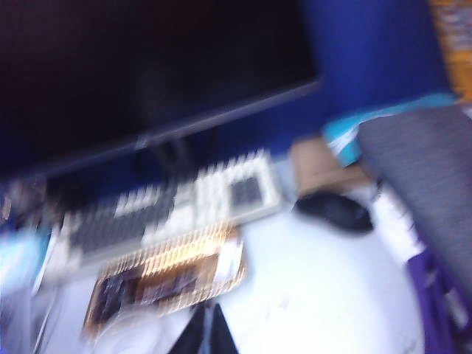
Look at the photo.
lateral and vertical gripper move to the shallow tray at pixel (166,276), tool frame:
105 mm left, 300 mm down
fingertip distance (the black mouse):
403 mm
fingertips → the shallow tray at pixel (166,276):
422 mm
